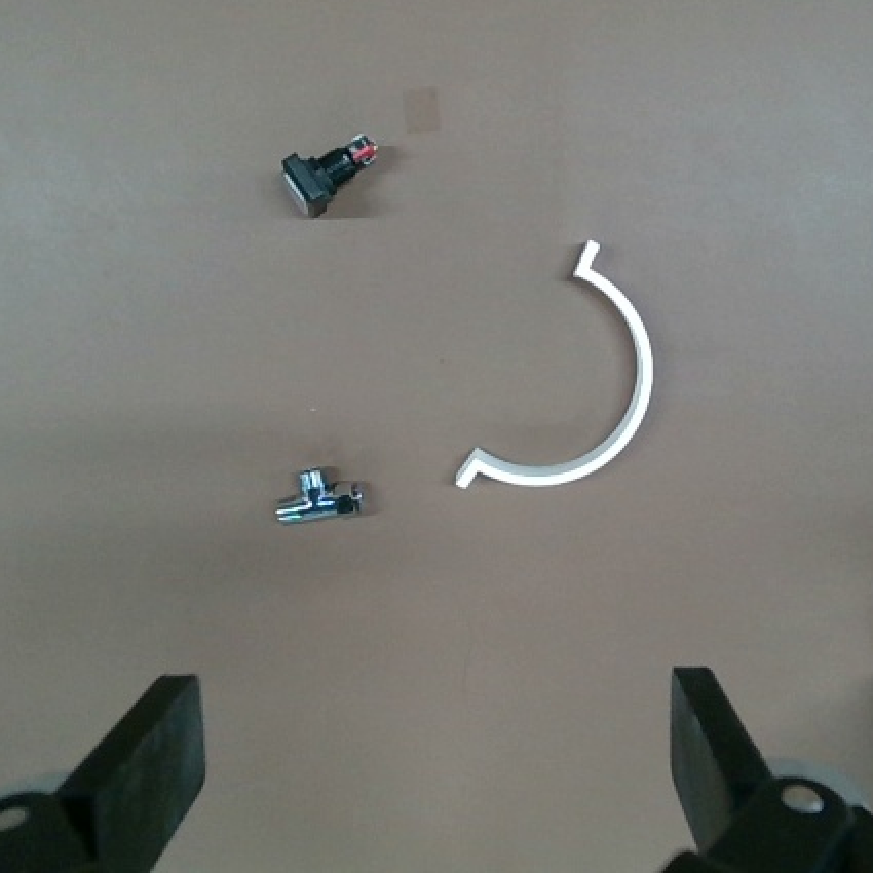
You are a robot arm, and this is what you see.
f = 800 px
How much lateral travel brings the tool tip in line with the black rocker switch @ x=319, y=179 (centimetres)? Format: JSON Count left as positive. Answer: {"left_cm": 10.4}
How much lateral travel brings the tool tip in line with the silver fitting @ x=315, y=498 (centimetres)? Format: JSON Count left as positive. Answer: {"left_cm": 11.7}
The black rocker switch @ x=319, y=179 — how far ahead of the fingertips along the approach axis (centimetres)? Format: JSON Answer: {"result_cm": 37.5}
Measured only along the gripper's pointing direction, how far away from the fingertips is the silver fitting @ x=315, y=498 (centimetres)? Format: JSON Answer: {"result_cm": 40.6}
